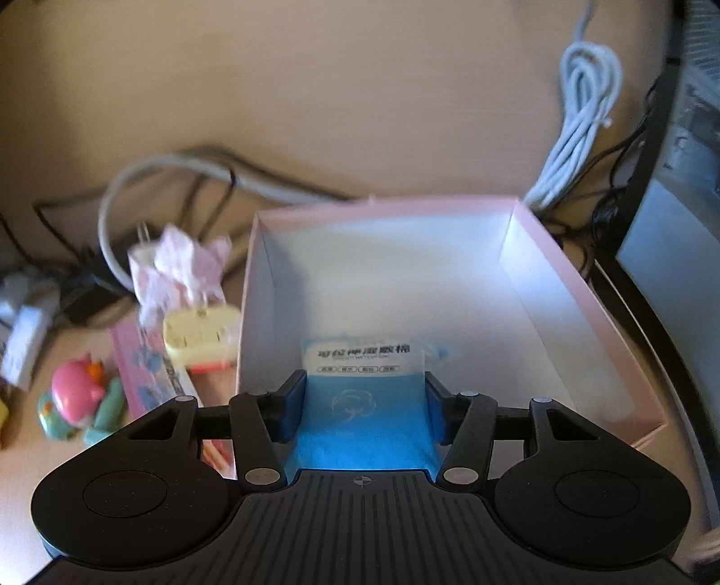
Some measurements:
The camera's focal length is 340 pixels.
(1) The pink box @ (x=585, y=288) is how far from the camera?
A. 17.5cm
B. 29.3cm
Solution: A.
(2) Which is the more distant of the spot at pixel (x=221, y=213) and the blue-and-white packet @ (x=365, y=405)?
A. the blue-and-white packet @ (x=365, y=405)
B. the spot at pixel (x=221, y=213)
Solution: B.
